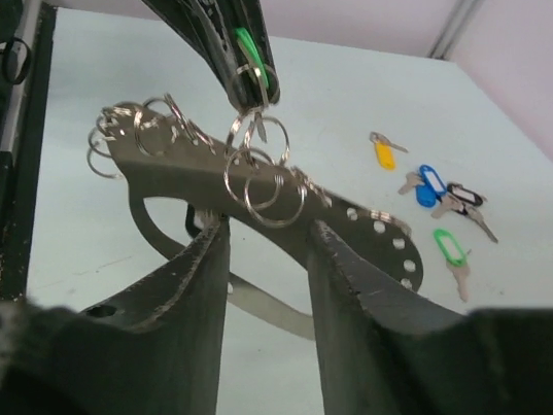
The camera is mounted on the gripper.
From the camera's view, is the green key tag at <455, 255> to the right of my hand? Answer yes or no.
yes
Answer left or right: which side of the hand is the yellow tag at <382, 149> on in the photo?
right
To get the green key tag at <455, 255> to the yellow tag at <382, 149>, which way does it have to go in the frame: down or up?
up
